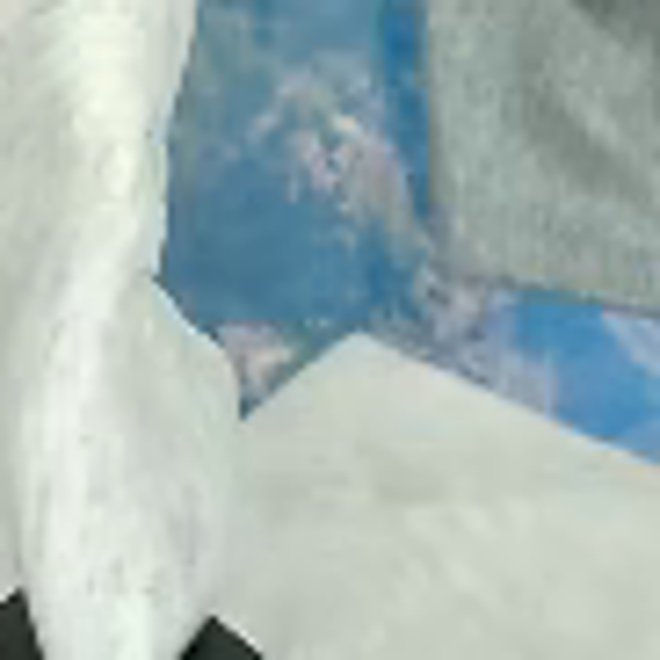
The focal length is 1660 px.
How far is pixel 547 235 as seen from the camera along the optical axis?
691 millimetres

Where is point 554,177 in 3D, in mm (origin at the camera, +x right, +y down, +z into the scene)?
(91, -62, 707)

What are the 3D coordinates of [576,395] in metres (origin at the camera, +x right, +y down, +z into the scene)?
(0.091, 0.025, 0.641)

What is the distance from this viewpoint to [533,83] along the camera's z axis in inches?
28.91

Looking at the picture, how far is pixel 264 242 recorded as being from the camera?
686 mm

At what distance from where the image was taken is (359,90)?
30.05 inches

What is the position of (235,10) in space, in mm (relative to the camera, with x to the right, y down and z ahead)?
(-45, -151, 798)

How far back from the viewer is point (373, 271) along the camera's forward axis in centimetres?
67.9

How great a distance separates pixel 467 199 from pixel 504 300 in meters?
0.053

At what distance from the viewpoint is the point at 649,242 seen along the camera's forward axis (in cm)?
68.3

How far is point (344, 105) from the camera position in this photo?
75.4cm

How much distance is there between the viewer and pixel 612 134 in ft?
2.333

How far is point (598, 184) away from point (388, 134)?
9.7 cm

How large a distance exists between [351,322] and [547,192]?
107 millimetres

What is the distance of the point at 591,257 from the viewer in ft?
2.241
